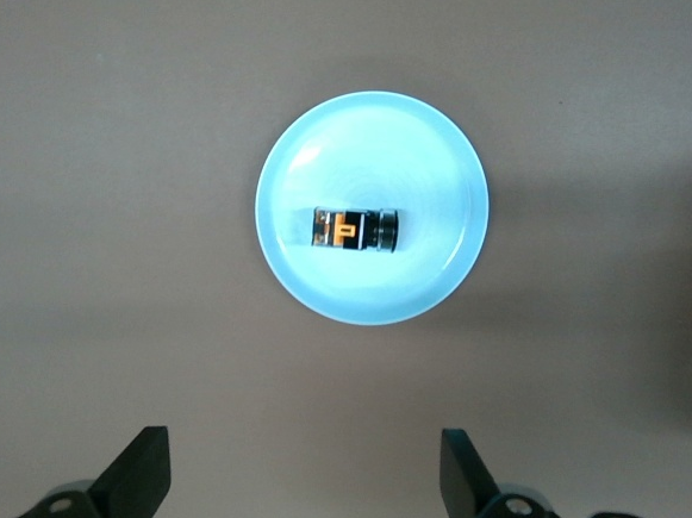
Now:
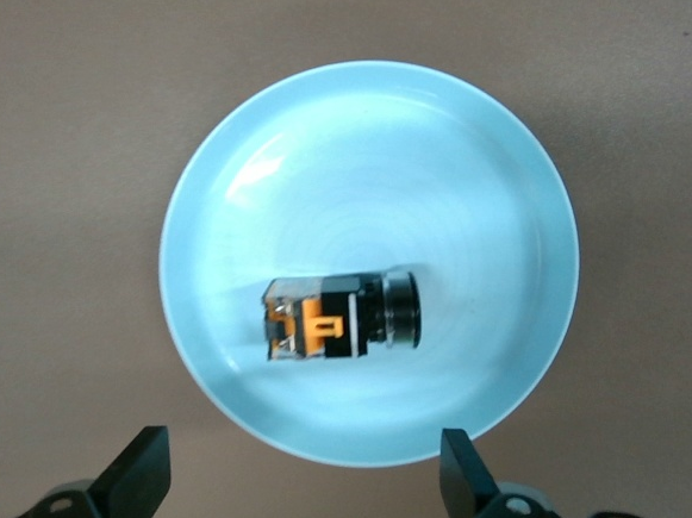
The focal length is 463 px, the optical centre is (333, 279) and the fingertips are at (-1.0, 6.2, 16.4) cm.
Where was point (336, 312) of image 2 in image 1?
[352, 223]
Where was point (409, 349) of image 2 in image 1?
[389, 253]
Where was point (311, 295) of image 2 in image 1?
[340, 212]
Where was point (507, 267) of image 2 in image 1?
[452, 215]
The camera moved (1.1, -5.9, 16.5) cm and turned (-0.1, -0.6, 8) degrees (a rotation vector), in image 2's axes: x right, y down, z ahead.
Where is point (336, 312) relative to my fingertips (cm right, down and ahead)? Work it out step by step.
Match in image 1: (352, 223)
Lens distortion: small
With the camera's turn undone = (352, 223) rotated by (0.1, 0.6, -8) degrees = (349, 220)
Disparity in y = 220 - 312 = -92 px
Pixels from centre = 220 - 279 = -59 px
Depth = (focal length * move down - pixels from centre * move ahead) / disparity = (463 * (-5.9) - (-59) * 16.5) / (-92) = (-2731.7 - (-973.5)) / (-92) = -1758.2 / (-92) = 19.1 cm
Right of the camera = (x - centre x) * depth / focal length = (336 - 333) * 19.1 / 463 = 0.1 cm
Down from the camera = (y - centre y) * depth / focal length = (312 - 279) * 19.1 / 463 = 1.4 cm
Offset = (right, down, depth) - fingertips = (0.1, 1.4, 19.1) - (-1.0, 6.2, 16.4) = (1.1, -4.8, 2.7) cm
Is that point where the fingertips would close? no
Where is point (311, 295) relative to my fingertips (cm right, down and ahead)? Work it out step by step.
Match in image 1: (340, 212)
Lens distortion: small
With the camera's turn undone = (340, 212) rotated by (0.1, 0.6, -8) degrees = (335, 211)
Disparity in y = 211 - 295 = -84 px
Pixels from centre = 211 - 279 = -68 px
Depth = (focal length * move down - pixels from centre * move ahead) / disparity = (463 * (-5.9) - (-68) * 16.5) / (-84) = (-2731.7 - (-1122)) / (-84) = -1609.7 / (-84) = 19.2 cm
Right of the camera = (x - centre x) * depth / focal length = (311 - 333) * 19.2 / 463 = -0.9 cm
Down from the camera = (y - centre y) * depth / focal length = (295 - 279) * 19.2 / 463 = 0.7 cm
Offset = (right, down, depth) - fingertips = (-0.9, 0.7, 19.2) - (-1.0, 6.2, 16.4) = (0.1, -5.5, 2.8) cm
Is that point where the fingertips would close? no
